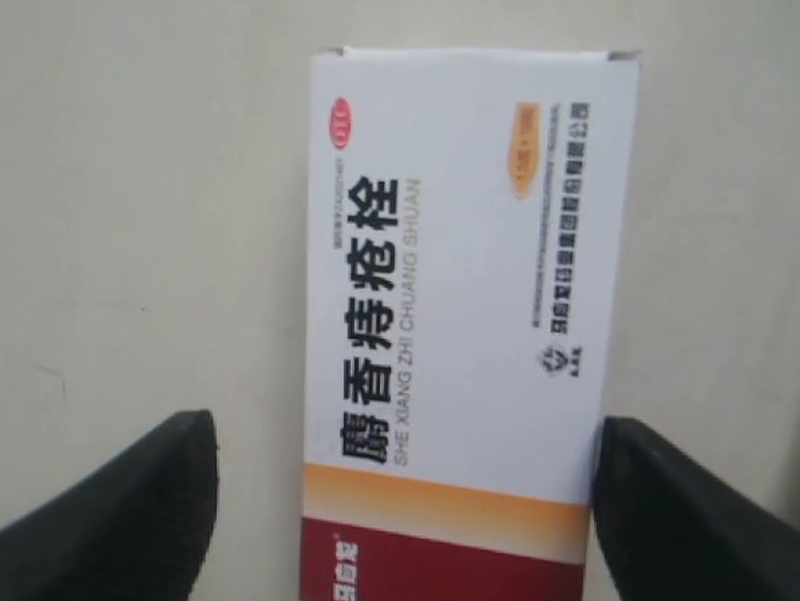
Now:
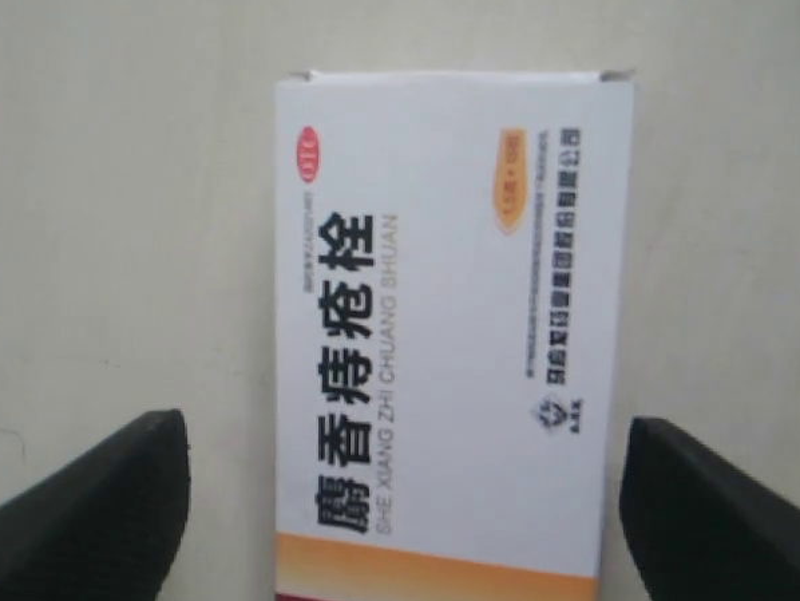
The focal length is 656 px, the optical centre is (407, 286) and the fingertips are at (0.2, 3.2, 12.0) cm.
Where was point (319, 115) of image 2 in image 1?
[351, 88]
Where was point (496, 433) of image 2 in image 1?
[504, 376]
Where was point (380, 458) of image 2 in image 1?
[399, 398]
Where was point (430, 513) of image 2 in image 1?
[442, 446]
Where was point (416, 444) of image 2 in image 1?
[431, 386]
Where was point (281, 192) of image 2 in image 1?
[314, 157]
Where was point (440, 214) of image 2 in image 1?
[459, 180]
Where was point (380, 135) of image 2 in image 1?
[407, 107]
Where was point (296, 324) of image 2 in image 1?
[325, 277]
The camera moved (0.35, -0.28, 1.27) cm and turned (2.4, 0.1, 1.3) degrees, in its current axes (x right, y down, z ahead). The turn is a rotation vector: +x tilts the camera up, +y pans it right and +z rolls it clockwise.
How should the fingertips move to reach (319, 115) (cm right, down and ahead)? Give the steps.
In image 1: (351, 88)
Lens distortion: small
With the camera's turn undone = (351, 88) rotated by (-2.4, -0.1, -1.3) degrees = (346, 119)
Parallax in x = 346 - 319 = 27 px
Pixels from centre = 346 - 407 = -61 px
Depth = (focal length * move right - pixels from centre * move ahead) / parallax = (656 * 0.35 - (-61) * 1.27) / 27 = (229.6 - (-77.47)) / 27 = 307.07 / 27 = 11.4 cm
Right of the camera = (x - centre x) * depth / focal length = (319 - 407) * 11.4 / 656 = -1.5 cm
Down from the camera = (y - centre y) * depth / focal length = (115 - 286) * 11.4 / 656 = -3.0 cm
Offset = (right, down, depth) - fingertips = (-1.5, -3.0, 11.4) - (0.2, 3.2, 12.0) = (-1.7, -6.2, -0.6) cm
Between the fingers? no
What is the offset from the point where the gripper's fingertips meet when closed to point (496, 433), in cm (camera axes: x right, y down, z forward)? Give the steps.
In image 1: (504, 376)
Lens distortion: small
With the camera's turn undone = (504, 376) rotated by (-2.4, -0.1, -1.3) degrees = (506, 402)
Parallax in y = 402 - 433 = -31 px
Pixels from centre = 402 - 286 = 116 px
Depth = (focal length * move down - pixels from centre * move ahead) / parallax = (656 * (-0.28) - 116 * 1.27) / (-31) = (-183.68 - 147.32) / (-31) = -331 / (-31) = 10.7 cm
Right of the camera = (x - centre x) * depth / focal length = (496 - 407) * 10.7 / 656 = 1.5 cm
Down from the camera = (y - centre y) * depth / focal length = (433 - 286) * 10.7 / 656 = 2.4 cm
Offset = (right, down, depth) - fingertips = (1.5, 2.4, 10.7) - (0.2, 3.2, 12.0) = (1.3, -0.8, -1.3) cm
Between the fingers? maybe
